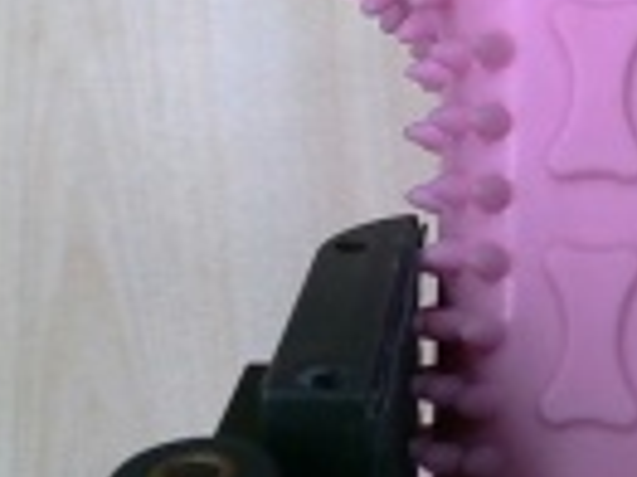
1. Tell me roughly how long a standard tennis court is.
A standard tennis court is about 23.8 metres (78 feet) long.
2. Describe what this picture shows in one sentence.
A black gripper finger is next to a pink object with a row of pointed spikes along its edge and raised bone shapes on it, against a pale wood-grain surface.
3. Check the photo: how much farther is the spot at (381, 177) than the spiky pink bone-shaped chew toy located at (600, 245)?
6.6 inches
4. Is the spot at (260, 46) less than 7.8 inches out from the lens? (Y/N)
N
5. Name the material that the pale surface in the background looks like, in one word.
Wood
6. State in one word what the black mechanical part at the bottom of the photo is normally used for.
Gripping
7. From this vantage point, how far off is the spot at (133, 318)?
10.0 inches
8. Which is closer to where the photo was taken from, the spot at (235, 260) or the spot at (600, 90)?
The spot at (600, 90)
